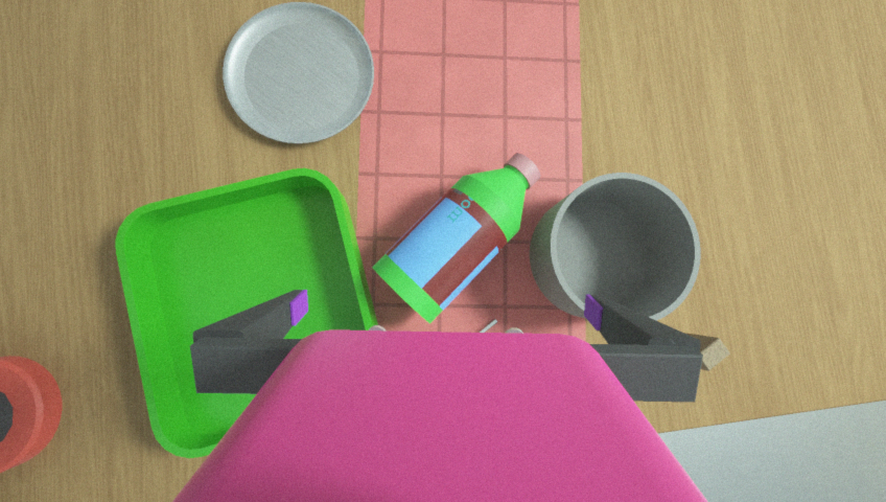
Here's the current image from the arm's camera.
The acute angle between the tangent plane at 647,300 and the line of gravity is 2°.
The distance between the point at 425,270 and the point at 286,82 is 22.6 centimeters.
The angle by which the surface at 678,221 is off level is 89°.
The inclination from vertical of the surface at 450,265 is 69°.
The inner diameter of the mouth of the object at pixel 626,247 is 10.9 centimeters.
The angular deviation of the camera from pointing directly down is 7°.
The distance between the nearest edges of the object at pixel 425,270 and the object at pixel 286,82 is 10.9 centimeters.
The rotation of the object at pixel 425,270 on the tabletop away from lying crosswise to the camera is 46°.
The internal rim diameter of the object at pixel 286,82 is 13.0 centimeters.
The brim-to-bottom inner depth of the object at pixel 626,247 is 6.3 centimeters.
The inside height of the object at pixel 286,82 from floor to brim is 0.9 centimeters.
